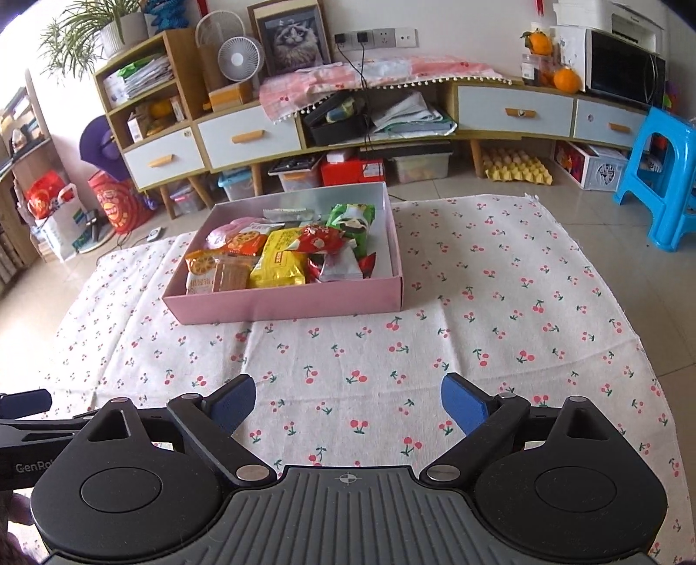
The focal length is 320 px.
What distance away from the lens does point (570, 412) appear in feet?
0.235

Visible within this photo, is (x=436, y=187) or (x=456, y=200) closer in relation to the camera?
(x=456, y=200)

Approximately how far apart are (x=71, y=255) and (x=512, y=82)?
7.351 ft

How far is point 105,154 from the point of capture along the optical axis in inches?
40.27

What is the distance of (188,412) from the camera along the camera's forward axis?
7.8 centimetres

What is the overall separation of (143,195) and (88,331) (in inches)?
49.29

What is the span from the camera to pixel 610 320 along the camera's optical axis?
0.808 feet

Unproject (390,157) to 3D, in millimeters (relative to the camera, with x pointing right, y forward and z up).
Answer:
(143, 1061, 497)

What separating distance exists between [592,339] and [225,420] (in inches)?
12.07

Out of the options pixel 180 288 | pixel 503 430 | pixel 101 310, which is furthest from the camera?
pixel 101 310

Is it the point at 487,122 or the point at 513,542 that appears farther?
the point at 487,122

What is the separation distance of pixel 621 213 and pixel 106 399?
1531 mm

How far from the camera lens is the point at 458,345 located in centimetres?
27.6

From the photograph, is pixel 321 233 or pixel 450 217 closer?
pixel 321 233

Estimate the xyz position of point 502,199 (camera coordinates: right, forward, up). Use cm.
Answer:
(22.3, 42.2, 14.6)

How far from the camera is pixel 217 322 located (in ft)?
1.084

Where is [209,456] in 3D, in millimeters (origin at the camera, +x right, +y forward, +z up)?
(-31, 61, -35)

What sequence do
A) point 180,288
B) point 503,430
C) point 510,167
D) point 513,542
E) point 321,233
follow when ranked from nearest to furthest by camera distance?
point 513,542 < point 503,430 < point 321,233 < point 180,288 < point 510,167

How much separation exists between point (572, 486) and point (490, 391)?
0.210 metres

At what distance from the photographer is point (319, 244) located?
29.8cm

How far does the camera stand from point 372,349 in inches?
11.32

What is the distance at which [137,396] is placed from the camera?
27.5 centimetres

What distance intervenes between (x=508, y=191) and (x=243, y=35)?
1.170m
